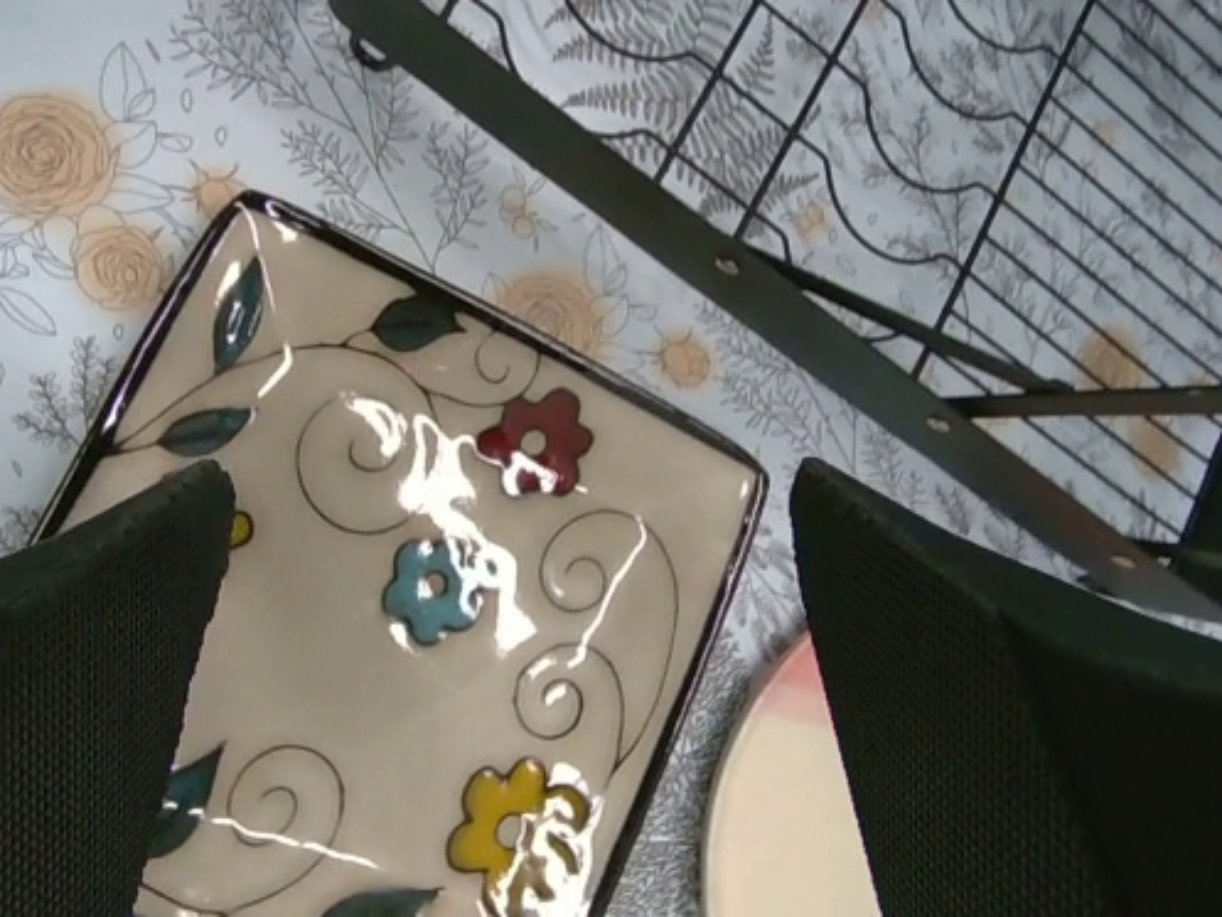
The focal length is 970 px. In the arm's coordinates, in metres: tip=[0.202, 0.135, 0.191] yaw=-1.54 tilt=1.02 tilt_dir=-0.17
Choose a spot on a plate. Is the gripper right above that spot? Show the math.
Plate: at (492, 544)
Where the gripper would land: (353, 473)
Gap right in the image ≈ 0.047 m
Gap up in the image ≈ -0.023 m
Image right, in the arm's axes = (cos(yaw), sin(yaw)) = (cos(-1.54), sin(-1.54)) = (0.031, -1.000)
Image up, in the arm's axes = (-sin(yaw), cos(yaw)) = (1.000, 0.031)
Move = gap right * image right + gap up * image up = 0.047 * (0.031, -1.000) + (-0.023) * (1.000, 0.031) = (-0.022, -0.048) m
New position = tip + move = (0.202, 0.135) + (-0.022, -0.048) = (0.180, 0.087) m
Distance to move = sqrt((-0.022)^2 + (-0.048)^2) = 0.053 m
Lined up (within 0.02 m)? 0.053 >= 0.02, so no
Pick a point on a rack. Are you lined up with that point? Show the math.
Rack: at (874, 40)
Where the gripper would land: (353, 473)
Gap right in the image ≈ 0.210 m
Gap up in the image ≈ 0.178 m
Image right, in the arm's axes = (cos(yaw), sin(yaw)) = (cos(-1.54), sin(-1.54)) = (0.031, -1.000)
Image up, in the arm's axes = (-sin(yaw), cos(yaw)) = (1.000, 0.031)
Move = gap right * image right + gap up * image up = 0.210 * (0.031, -1.000) + 0.178 * (1.000, 0.031) = (0.185, -0.204) m
New position = tip + move = (0.202, 0.135) + (0.185, -0.204) = (0.387, -0.069) m
Distance to move = sqrt(0.185^2 + (-0.204)^2) = 0.275 m
Lined up (within 0.02 m)? 0.275 >= 0.02, so no
